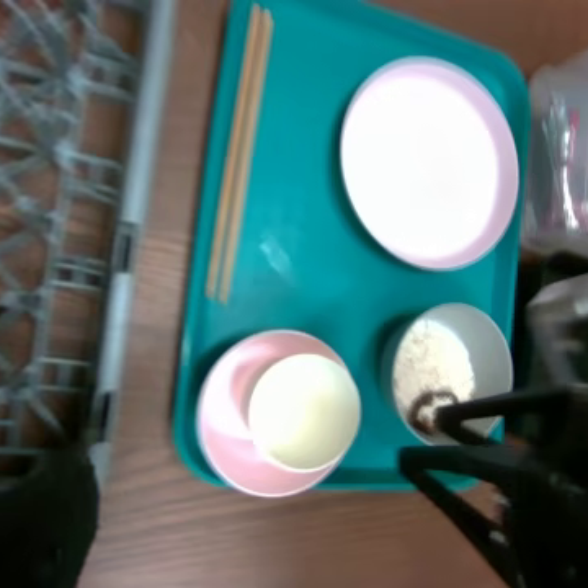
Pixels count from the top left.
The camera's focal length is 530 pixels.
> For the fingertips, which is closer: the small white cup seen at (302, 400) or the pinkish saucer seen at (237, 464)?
small white cup
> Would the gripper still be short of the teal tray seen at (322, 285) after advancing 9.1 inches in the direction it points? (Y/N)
Y
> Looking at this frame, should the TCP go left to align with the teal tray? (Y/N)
N
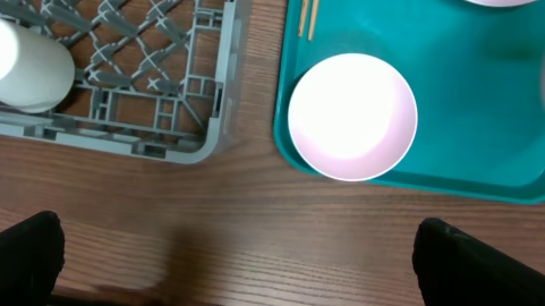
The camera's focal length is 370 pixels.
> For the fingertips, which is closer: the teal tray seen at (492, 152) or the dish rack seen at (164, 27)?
dish rack
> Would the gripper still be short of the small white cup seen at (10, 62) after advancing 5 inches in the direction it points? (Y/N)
Y
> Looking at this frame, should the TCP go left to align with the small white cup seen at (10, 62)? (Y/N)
Y
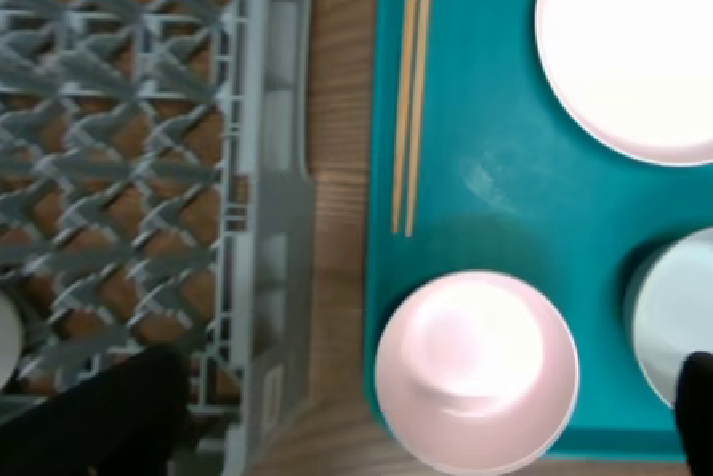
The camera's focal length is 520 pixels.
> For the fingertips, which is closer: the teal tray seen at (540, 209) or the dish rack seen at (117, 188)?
teal tray
